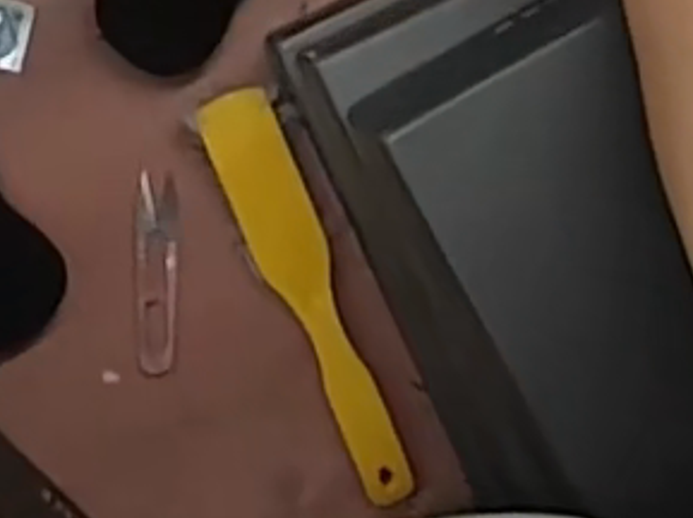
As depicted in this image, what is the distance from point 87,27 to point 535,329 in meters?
0.333

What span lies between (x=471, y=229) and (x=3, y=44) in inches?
13.12

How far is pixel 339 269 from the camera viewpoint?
676 mm

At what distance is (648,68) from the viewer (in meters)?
0.359

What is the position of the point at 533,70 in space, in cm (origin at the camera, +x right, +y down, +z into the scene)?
(5.4, -5.5, 39.4)

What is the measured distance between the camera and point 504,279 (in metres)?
0.415

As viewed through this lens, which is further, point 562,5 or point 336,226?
point 336,226

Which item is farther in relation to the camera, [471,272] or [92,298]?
[92,298]

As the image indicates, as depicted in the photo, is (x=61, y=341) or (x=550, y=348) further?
(x=61, y=341)

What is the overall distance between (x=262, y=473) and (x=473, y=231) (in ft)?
1.133

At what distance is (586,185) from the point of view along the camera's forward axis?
39.9 centimetres

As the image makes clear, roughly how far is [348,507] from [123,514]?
119 millimetres

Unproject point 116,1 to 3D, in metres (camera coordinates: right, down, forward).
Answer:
(-0.113, -0.127, 0.650)

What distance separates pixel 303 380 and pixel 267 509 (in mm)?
71

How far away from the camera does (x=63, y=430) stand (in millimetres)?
700

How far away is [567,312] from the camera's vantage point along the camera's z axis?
0.413m

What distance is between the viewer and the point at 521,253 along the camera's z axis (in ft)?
1.349

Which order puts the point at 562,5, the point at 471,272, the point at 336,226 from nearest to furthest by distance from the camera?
the point at 471,272 < the point at 562,5 < the point at 336,226

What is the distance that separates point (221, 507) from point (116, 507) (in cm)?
5.6

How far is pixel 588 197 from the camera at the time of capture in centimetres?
40.0

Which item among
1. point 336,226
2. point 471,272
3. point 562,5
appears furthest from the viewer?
point 336,226

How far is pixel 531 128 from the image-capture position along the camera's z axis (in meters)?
0.399

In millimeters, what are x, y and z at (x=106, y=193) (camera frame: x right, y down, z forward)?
(-122, -33, 677)
